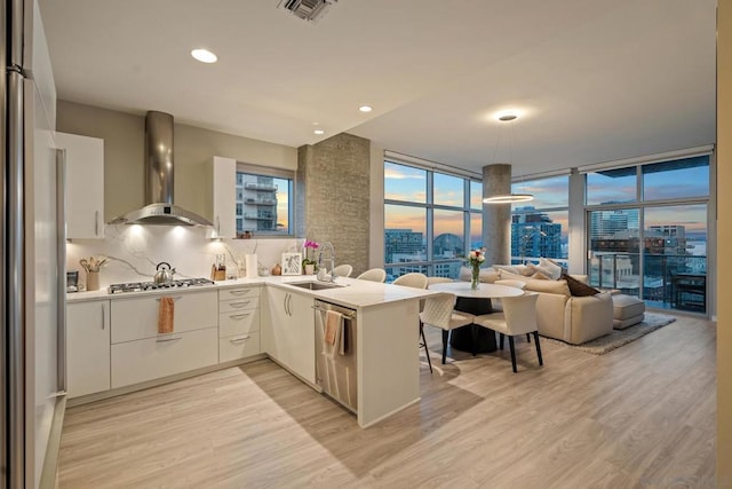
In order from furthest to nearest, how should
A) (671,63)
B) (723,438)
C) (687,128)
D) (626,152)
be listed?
(626,152) → (687,128) → (671,63) → (723,438)

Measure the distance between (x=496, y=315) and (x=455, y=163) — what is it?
4147 mm

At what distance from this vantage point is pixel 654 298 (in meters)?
6.47

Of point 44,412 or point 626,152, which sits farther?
point 626,152

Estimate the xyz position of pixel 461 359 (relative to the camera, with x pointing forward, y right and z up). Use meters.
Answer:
(3.80, 1.06, -1.27)

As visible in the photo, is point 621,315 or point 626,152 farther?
point 626,152

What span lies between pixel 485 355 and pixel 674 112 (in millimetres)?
3789

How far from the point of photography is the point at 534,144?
18.8ft

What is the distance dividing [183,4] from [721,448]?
298 cm

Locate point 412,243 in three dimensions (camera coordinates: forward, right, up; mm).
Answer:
(6684, 905, 22)

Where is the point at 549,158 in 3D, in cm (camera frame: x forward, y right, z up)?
(664, 356, 167)

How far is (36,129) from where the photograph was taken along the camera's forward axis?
0.98m

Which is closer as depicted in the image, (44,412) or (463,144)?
(44,412)

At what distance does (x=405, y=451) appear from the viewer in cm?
216

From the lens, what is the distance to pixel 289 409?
2.72 metres

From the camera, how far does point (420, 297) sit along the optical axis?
2.73 metres

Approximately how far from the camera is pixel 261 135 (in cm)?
425

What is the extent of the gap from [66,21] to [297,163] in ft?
9.30

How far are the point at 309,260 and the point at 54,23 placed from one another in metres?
3.11

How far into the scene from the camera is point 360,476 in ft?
6.40

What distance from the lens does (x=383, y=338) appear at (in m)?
2.51

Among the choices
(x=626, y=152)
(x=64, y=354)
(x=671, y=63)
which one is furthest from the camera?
(x=626, y=152)

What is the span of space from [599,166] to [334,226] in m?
5.70
